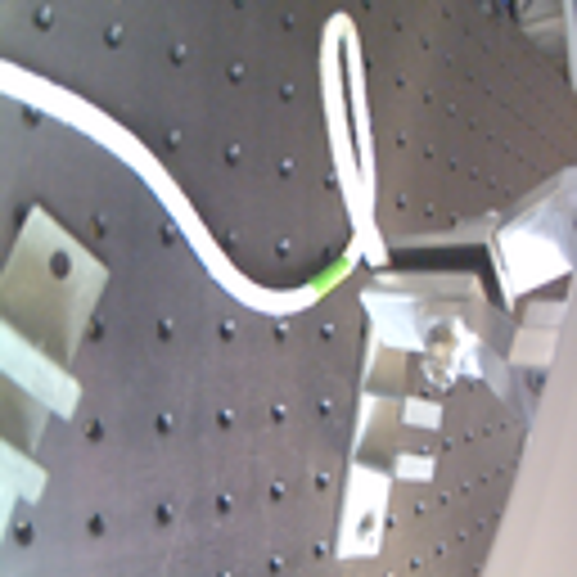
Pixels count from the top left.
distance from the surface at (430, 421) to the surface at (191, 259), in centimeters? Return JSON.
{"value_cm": 12.0}
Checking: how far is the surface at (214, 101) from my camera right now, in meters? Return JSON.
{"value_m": 0.169}
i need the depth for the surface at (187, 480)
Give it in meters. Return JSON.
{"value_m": 0.161}
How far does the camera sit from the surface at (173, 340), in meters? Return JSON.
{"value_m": 0.159}
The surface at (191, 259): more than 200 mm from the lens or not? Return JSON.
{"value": false}
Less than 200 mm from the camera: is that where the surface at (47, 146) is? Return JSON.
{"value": true}
